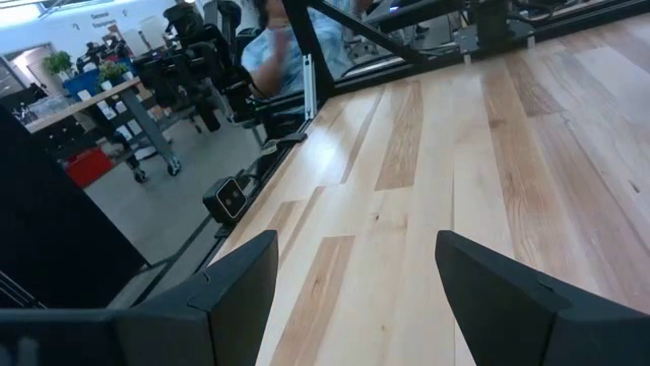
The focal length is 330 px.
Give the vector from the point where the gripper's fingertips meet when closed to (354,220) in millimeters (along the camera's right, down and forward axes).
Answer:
(21, 20, 250)

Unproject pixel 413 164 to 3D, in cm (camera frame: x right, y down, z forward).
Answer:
(10.9, -2.5, 41.1)

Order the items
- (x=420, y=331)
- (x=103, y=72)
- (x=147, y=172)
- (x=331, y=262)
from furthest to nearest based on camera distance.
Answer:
(x=147, y=172) → (x=103, y=72) → (x=331, y=262) → (x=420, y=331)

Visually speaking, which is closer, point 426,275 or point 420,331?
point 420,331

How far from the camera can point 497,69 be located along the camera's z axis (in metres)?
0.564

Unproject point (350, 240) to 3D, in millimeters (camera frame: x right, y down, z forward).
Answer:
(25, 57, 334)

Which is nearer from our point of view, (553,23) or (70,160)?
(553,23)

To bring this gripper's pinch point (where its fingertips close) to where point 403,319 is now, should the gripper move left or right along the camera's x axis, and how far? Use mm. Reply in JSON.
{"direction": "right", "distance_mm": 46}

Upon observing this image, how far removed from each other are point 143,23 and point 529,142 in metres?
4.250

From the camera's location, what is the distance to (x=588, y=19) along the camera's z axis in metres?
0.560

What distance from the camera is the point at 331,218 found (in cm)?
37.9

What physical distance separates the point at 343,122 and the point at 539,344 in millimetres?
571

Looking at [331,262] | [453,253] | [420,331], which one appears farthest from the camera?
[331,262]

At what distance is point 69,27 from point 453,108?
436.6 centimetres

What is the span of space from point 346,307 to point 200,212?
7.739 ft

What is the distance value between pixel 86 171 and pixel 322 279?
12.246ft

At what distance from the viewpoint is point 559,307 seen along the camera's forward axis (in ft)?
0.193

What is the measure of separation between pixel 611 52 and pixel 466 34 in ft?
0.862

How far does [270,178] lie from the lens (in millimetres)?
525

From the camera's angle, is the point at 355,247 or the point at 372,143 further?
the point at 372,143

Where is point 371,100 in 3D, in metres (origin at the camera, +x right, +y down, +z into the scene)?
(0.091, -0.169, 0.663)

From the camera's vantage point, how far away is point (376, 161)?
1.476ft

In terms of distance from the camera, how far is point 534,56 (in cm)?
55.0

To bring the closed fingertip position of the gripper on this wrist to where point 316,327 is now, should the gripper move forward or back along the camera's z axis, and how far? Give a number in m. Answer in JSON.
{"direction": "forward", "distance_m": 0.153}

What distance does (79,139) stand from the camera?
10.896 feet

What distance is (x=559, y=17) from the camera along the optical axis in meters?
0.599

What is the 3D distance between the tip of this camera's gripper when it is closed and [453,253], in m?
0.030
